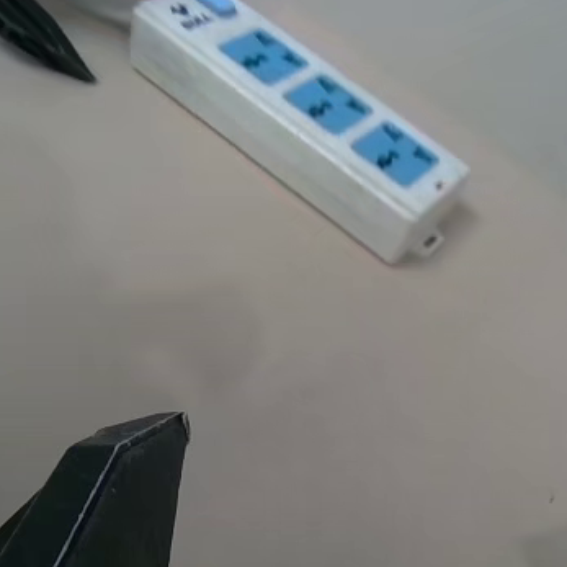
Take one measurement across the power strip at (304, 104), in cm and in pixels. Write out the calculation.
Actual span: about 6.3 cm
Edges: (260, 163), (332, 67)
Apparent span = sqrt((332 - 260)^2 + (163 - 67)^2) = 120 px
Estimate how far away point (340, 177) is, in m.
0.303
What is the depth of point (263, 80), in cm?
31.1
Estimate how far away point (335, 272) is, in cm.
30.6
